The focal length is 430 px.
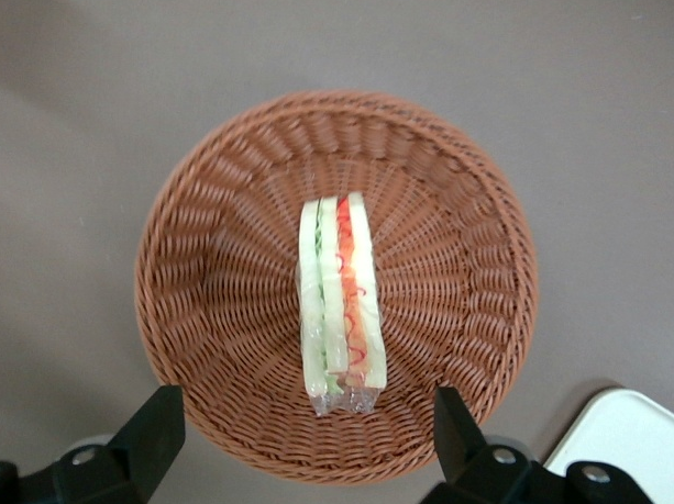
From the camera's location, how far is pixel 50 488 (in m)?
0.097

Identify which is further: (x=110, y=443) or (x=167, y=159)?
(x=167, y=159)

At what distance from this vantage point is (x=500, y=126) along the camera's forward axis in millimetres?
350

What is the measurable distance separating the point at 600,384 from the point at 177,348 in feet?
1.184

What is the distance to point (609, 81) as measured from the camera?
1.136 ft

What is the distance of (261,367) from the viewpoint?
14.03 inches

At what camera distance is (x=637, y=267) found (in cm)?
36.1

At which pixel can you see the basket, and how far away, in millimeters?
[209, 208], 333 millimeters

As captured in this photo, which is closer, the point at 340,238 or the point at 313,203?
the point at 340,238

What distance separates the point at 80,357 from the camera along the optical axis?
371mm

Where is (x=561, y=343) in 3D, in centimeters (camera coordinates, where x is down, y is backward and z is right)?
(8.0, -36.7, 19.6)

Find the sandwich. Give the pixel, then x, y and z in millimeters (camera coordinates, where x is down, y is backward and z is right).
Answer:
(338, 308), at (34, -261, 1)

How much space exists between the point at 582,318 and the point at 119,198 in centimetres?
40.8

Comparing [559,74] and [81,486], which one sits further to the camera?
[559,74]

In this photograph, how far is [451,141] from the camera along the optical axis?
295mm

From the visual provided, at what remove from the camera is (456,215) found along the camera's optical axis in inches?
13.35

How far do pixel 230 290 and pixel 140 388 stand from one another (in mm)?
124

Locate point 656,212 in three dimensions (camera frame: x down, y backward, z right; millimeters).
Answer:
(-34, -356, 272)
